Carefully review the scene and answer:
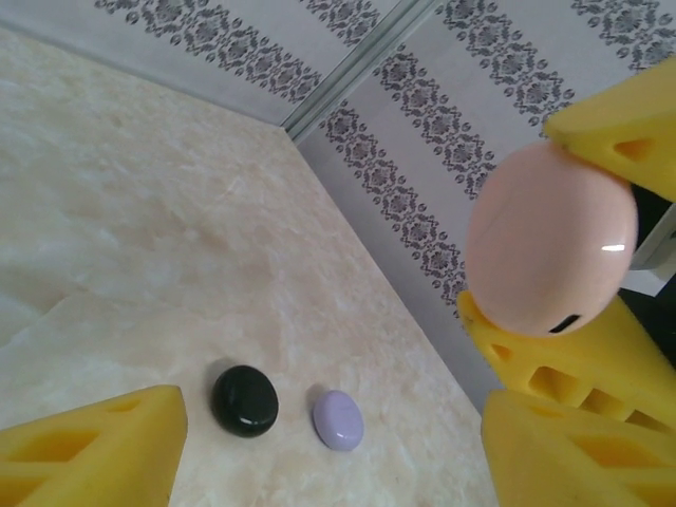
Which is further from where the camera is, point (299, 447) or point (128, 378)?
point (299, 447)

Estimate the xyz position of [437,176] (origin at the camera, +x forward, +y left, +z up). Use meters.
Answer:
(0.688, -0.177, 0.133)

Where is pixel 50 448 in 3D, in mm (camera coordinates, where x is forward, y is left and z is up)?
(70, 48, -33)

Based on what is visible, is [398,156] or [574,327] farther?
[398,156]

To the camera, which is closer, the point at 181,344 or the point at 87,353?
the point at 87,353

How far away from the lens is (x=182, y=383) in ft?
0.875

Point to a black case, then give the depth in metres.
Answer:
(245,399), 0.275 metres

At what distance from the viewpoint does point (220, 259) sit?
0.375 metres

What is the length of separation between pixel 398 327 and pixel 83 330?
424 mm

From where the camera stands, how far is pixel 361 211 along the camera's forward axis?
2.463ft

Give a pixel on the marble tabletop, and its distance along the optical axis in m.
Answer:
(160, 211), 0.352 m

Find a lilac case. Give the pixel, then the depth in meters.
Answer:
(338,419), 0.333 meters

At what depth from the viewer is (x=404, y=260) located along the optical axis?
0.722 m

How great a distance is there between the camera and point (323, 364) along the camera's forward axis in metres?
0.397

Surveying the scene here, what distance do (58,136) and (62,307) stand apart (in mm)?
153

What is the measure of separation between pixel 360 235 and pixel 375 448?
43.4 cm

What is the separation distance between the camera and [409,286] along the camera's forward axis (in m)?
0.721

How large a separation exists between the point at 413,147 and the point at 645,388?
648 mm

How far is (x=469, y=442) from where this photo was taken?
1.755ft

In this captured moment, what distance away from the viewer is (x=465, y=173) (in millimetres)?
668
